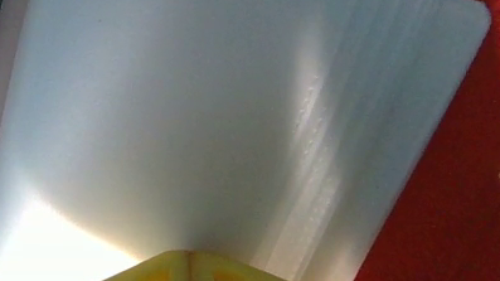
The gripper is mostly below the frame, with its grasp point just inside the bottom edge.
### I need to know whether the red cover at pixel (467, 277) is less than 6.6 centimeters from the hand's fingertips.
yes

